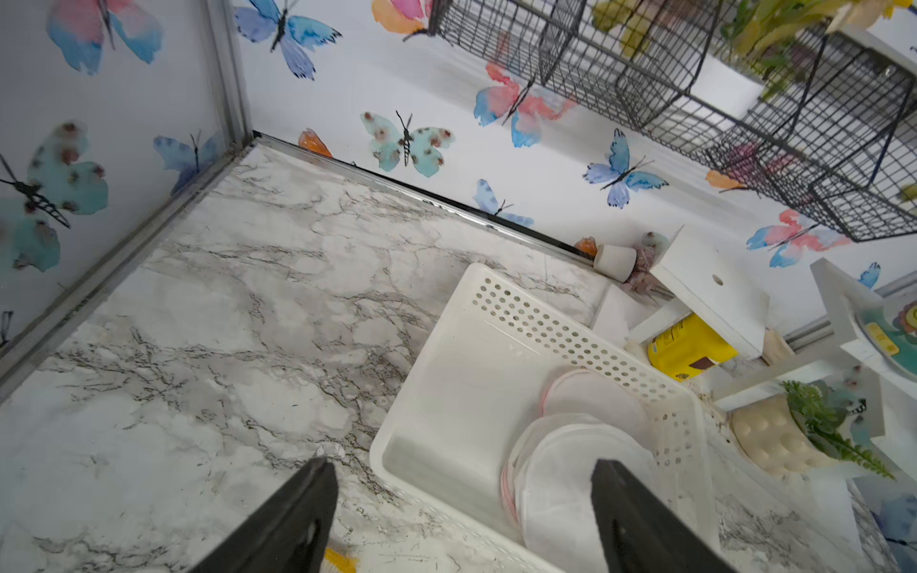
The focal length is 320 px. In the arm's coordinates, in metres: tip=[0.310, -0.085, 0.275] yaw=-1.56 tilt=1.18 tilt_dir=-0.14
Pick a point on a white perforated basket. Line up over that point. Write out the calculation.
White perforated basket: pixel (504, 343)
Going straight down, the gripper lands at: (359, 540)
Offset right in the picture: about 0.153 m
Offset up in the picture: about 0.211 m
Picture right, in the arm's axes = (cos(yaw), sin(yaw)) = (cos(-1.56), sin(-1.56)) = (0.011, -1.000)
Picture up, in the arm's axes = (-sin(yaw), cos(yaw)) = (1.000, 0.011)
Move = offset right * picture right + offset up * picture up = 0.153 * (0.011, -1.000) + 0.211 * (1.000, 0.011) = (0.213, -0.151) m
New position = tip + move = (0.310, -0.085) + (0.213, -0.151) = (0.523, -0.236) m
Length of the move = sqrt(0.213^2 + (-0.151)^2) = 0.261 m
Lined up before the move (within 0.02 m)? 0.261 >= 0.02, so no
